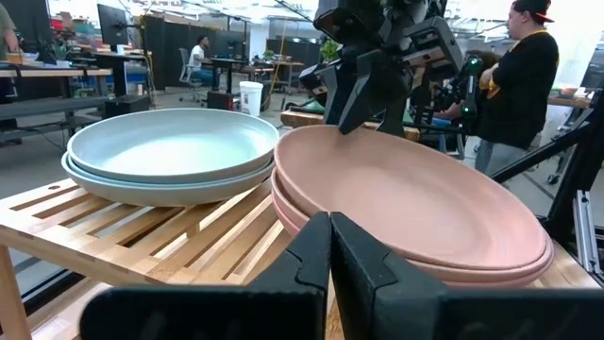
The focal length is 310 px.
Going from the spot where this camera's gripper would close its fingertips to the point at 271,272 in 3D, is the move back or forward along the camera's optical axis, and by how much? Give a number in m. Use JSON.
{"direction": "back", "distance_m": 0.046}

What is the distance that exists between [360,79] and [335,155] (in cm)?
7.6

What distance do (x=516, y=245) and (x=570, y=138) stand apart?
54.1cm

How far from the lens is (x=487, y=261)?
0.197m

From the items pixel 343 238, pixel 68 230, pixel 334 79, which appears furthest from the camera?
pixel 334 79

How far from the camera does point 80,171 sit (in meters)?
0.237

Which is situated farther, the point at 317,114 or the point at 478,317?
the point at 317,114

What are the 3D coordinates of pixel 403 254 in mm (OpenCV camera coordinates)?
(48, 40, 148)

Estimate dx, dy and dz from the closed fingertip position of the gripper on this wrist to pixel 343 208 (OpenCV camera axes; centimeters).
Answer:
(2.2, 0.9, 13.9)

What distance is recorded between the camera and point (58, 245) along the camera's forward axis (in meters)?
0.202

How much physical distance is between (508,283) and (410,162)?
167mm

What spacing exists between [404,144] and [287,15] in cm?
471.4

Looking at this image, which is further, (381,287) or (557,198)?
(557,198)

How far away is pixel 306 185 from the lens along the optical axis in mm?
248

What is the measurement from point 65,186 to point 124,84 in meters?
4.262

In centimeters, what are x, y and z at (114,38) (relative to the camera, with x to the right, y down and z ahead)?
(-240.2, -171.0, 383.2)

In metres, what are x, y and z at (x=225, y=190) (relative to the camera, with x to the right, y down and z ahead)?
(-0.065, 0.014, 0.251)

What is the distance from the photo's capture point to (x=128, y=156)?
11.91 inches

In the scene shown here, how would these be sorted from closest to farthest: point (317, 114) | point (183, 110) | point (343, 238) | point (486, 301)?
point (486, 301), point (343, 238), point (183, 110), point (317, 114)

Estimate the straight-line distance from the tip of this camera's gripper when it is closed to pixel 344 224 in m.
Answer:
0.019

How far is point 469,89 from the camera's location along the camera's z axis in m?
1.737

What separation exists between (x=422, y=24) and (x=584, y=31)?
4364 millimetres

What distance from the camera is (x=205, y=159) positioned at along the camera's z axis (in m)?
0.322

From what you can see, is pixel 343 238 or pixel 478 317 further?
pixel 343 238

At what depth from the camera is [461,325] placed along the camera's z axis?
0.036 metres

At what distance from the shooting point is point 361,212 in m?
0.249

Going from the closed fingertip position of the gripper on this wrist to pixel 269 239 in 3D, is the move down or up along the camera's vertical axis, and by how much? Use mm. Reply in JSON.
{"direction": "down", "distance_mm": 31}
